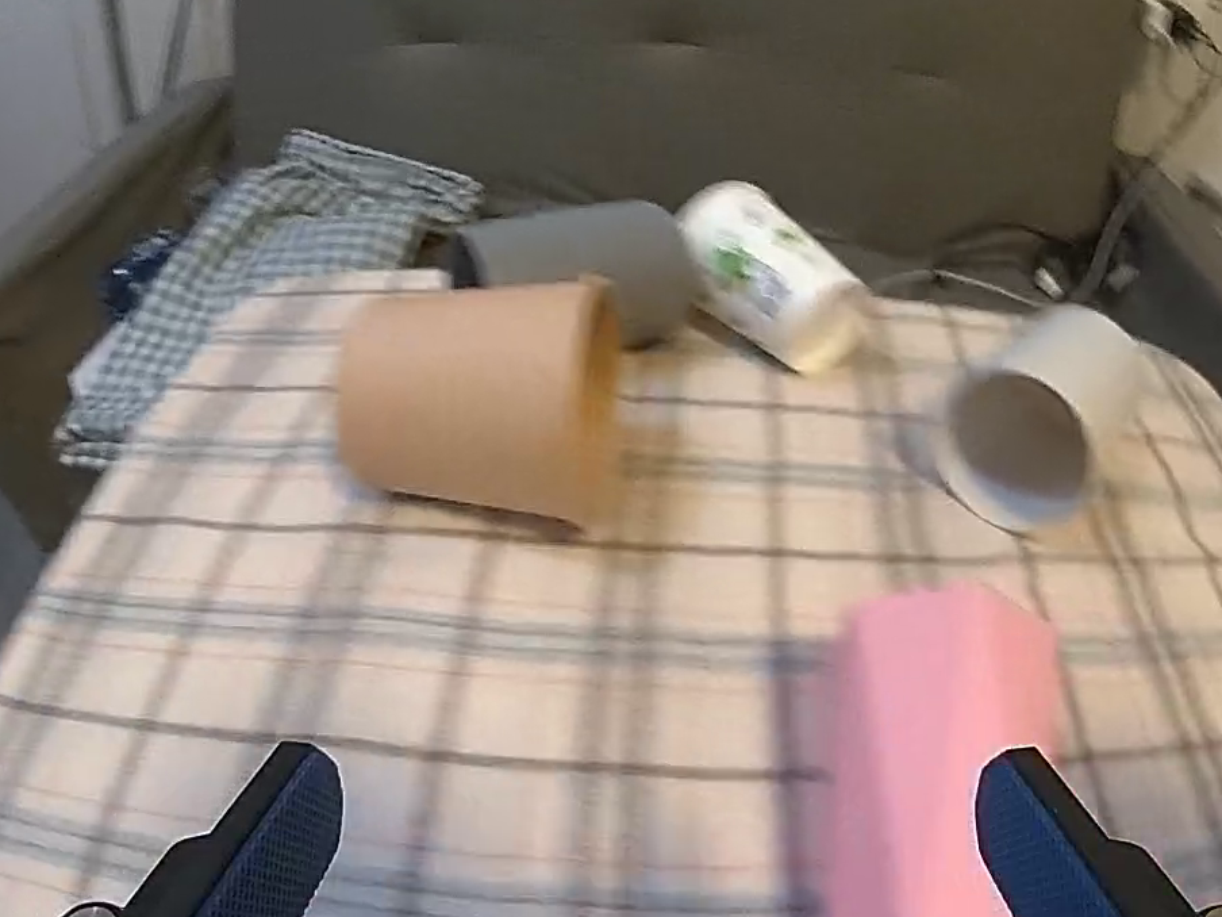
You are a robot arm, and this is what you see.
(1) Cutting away the image from the top down, is the pink cup at x=938, y=680 gone before the brown cup at x=480, y=399?
Solution: No
(2) Looking from the camera, where would a wedge on the pink cup at x=938, y=680 stop it from drifting sideways into the brown cup at x=480, y=399, left or right?
Solution: Left
(3) In pixel coordinates, is x of the brown cup at x=480, y=399 minus x of the pink cup at x=938, y=680 negative or positive?
Solution: Negative
